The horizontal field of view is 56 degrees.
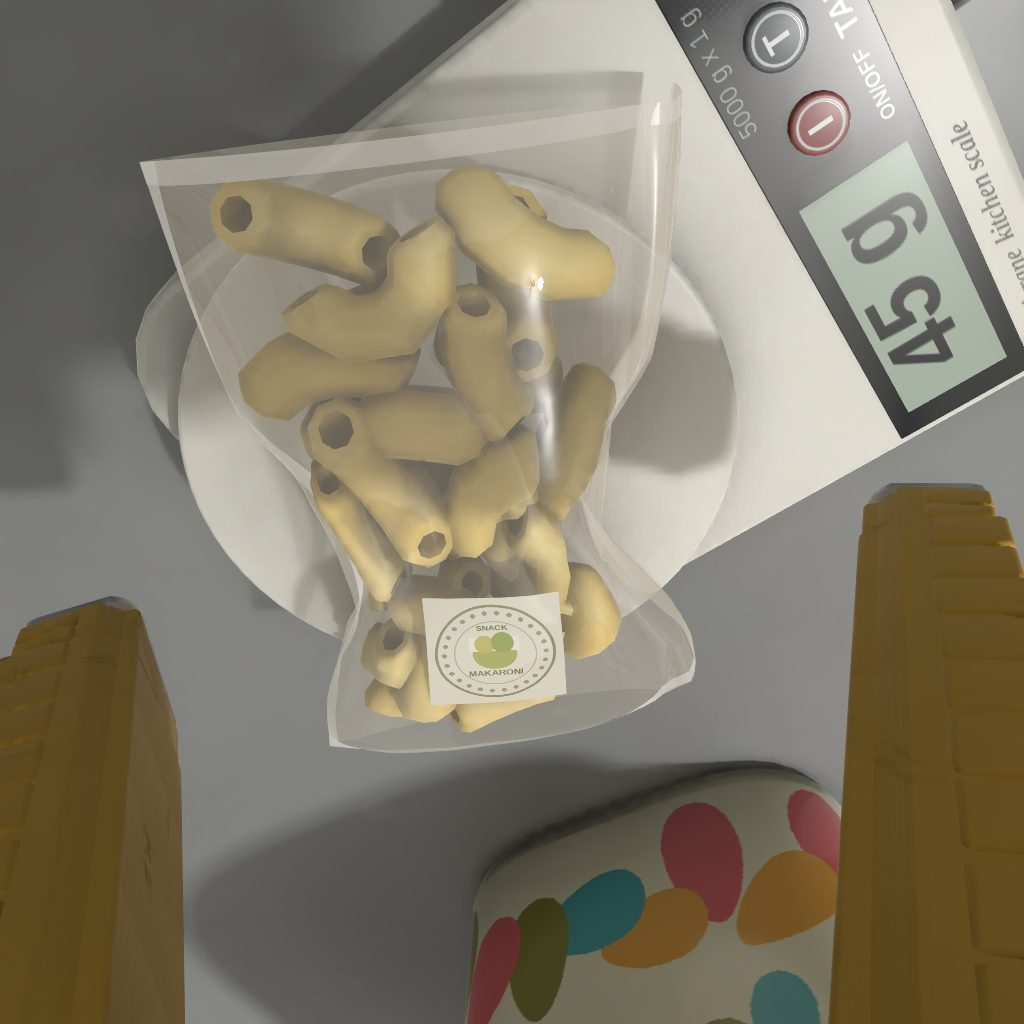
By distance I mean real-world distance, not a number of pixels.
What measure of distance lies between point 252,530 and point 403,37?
10.9cm

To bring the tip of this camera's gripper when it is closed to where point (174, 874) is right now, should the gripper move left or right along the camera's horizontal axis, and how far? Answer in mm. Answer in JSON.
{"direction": "left", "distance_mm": 43}

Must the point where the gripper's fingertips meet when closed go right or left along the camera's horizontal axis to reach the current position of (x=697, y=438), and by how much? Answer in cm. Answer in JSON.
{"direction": "right", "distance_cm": 4.1}

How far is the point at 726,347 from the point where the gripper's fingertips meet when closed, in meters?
0.082

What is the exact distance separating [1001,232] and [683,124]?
7.1 centimetres

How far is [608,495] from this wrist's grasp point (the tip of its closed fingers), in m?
0.058

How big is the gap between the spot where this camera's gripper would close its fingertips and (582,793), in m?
0.173

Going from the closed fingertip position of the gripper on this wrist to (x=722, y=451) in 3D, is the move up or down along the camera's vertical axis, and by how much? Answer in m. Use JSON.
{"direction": "up", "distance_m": 0.031}

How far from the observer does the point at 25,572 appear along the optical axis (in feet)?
0.863

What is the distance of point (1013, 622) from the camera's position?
10.7cm

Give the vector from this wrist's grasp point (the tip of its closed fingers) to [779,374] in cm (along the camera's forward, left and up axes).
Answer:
(4.4, -6.0, 4.8)

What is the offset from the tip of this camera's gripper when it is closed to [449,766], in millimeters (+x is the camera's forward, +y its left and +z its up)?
(144, 19, -65)

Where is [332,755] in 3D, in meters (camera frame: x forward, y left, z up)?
(0.307, 0.057, -0.078)

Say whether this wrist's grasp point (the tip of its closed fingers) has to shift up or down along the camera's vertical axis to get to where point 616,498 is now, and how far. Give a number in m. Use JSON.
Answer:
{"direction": "up", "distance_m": 0.021}

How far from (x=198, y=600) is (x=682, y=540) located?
13.8cm

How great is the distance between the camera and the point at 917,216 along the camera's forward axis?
192mm

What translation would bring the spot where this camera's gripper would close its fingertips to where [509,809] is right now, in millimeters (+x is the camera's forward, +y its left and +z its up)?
(157, 0, -83)

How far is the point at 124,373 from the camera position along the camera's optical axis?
231 millimetres

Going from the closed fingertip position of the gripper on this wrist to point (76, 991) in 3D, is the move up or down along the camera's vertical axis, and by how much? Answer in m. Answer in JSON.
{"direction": "down", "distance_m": 0.022}

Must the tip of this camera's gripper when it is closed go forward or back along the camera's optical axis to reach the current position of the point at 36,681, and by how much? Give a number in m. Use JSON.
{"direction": "back", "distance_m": 0.034}
